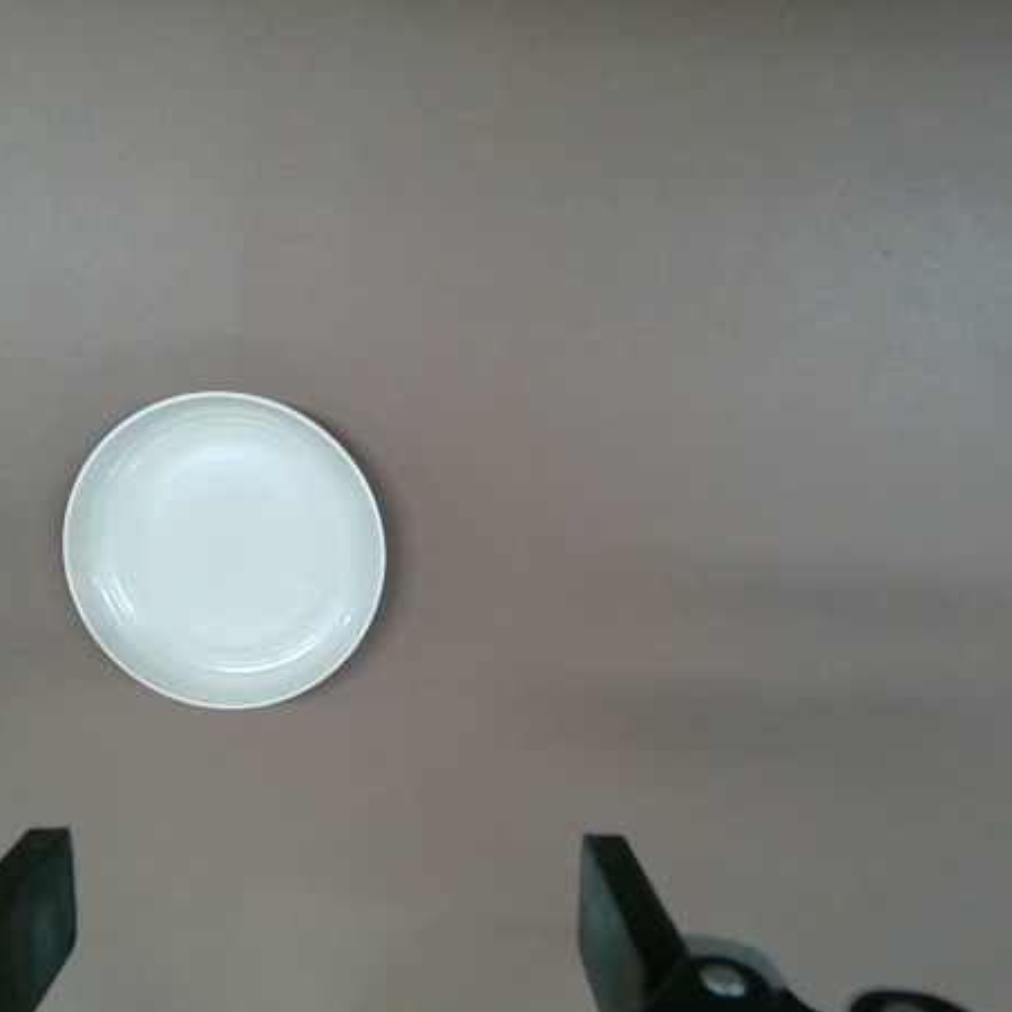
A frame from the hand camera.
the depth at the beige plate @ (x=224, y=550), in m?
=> Approximately 0.550m.
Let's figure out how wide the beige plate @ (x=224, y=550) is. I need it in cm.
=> Something like 19.9cm.
